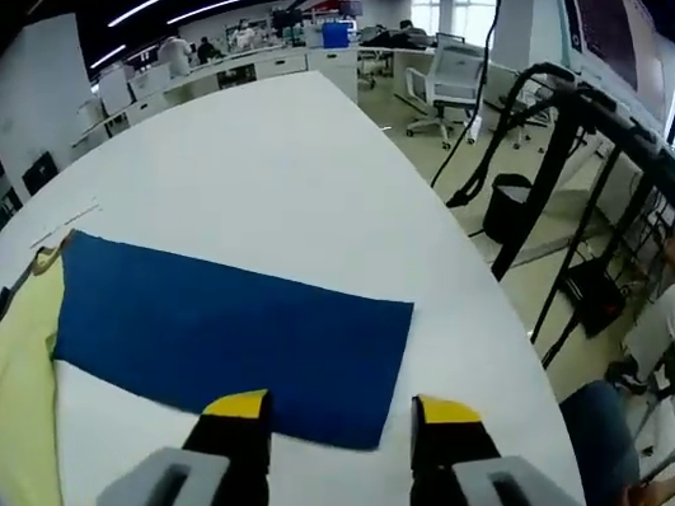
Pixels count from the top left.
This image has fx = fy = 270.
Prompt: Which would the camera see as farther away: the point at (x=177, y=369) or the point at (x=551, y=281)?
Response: The point at (x=551, y=281) is more distant.

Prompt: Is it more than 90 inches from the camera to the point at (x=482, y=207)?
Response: no

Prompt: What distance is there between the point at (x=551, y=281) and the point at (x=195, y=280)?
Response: Looks like 57.7 inches.

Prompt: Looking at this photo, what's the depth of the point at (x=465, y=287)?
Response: Around 6.9 inches.

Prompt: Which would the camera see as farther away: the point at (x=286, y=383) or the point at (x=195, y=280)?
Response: Probably the point at (x=195, y=280).

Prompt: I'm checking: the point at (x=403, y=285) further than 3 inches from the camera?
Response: yes

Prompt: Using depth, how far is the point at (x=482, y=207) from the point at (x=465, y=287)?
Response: They're about 59.1 inches apart.

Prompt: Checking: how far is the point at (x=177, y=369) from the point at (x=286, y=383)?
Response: Somewhere around 3.1 inches.

